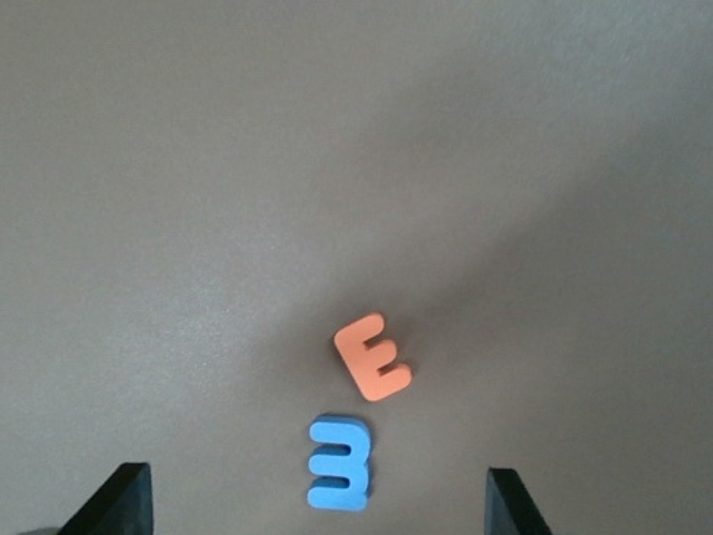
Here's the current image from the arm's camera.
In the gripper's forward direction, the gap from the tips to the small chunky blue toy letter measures 63 mm.
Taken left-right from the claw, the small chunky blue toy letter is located 4 mm to the right.
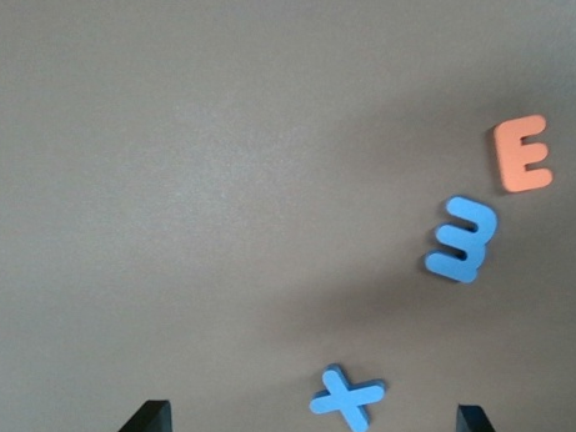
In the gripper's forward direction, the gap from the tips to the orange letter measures 59 mm.
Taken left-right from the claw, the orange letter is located 85 mm to the right.
